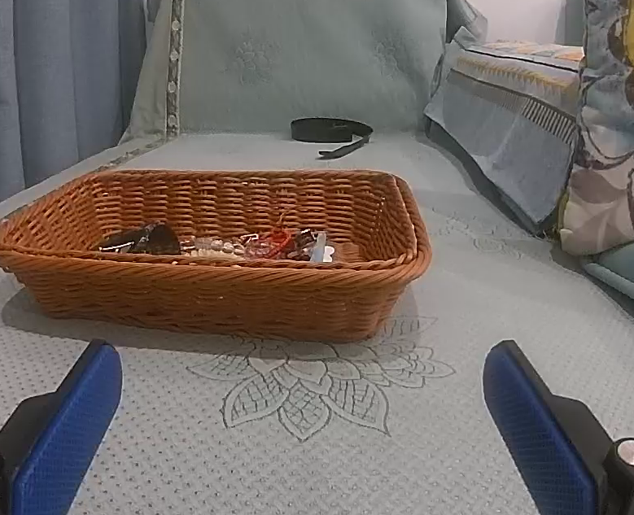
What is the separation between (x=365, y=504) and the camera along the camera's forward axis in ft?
0.620

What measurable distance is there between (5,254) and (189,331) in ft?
0.417

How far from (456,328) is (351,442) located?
0.132 meters

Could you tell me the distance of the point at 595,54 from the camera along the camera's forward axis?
37.8cm

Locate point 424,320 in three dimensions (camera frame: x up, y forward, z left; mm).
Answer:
(-43, 333, -72)

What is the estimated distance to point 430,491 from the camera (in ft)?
0.641

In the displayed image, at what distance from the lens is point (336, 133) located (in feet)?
3.481

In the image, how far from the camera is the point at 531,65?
65.6 cm

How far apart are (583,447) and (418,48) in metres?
1.200

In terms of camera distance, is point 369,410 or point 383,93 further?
point 383,93

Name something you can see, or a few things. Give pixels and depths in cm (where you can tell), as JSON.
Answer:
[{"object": "brown wicker basket", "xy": [228, 300], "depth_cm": 28.4}, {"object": "black strap", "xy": [334, 133]}]

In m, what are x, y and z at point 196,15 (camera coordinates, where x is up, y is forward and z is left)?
(0.610, 1.139, 0.305)

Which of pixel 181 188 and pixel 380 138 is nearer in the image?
pixel 181 188

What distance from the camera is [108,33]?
1.110 metres

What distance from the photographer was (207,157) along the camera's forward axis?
0.844 m

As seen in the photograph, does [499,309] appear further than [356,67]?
No

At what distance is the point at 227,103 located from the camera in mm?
1164

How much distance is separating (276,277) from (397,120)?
976 mm
